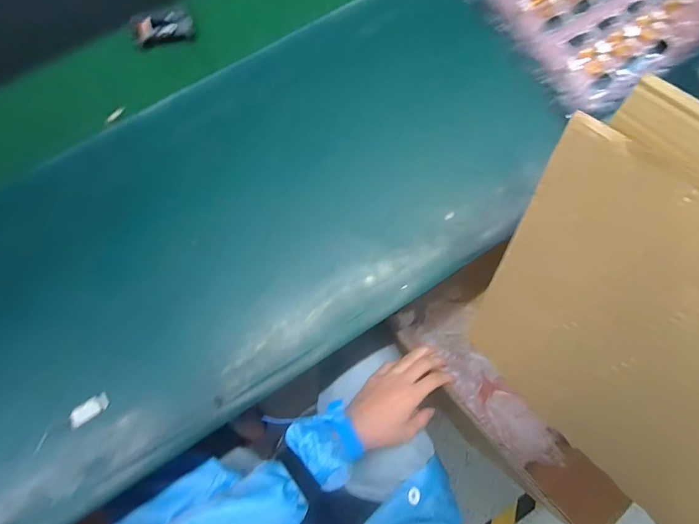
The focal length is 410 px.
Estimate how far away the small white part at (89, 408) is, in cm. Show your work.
Edge pixels: (69, 422), (108, 397)
Actual span ≈ 4.8 cm
Span in pixels = √((108 - 69)² + (422 - 397)²) = 46 px
Distance from the camera = focal length · actual span / span in pixels = 410 · 4.8 / 46 = 42.8 cm
